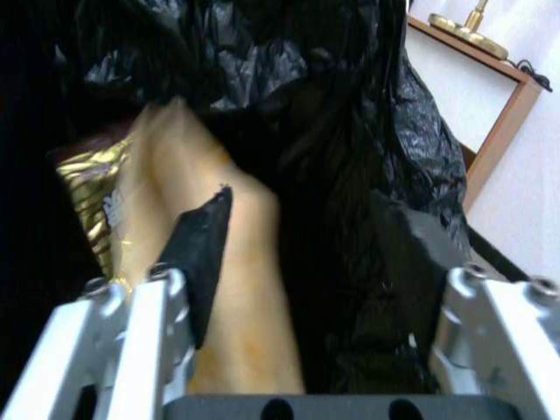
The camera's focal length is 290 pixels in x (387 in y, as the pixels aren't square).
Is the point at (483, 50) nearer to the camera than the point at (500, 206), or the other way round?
the point at (483, 50)
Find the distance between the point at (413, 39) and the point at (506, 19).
39.7 centimetres
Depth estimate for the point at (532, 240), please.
94.0 centimetres
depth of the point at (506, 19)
94.3 centimetres
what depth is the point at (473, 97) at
73.5 centimetres
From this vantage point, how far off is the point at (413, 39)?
82.0 centimetres
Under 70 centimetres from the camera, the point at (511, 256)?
nope
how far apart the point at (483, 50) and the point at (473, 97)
13.1 centimetres
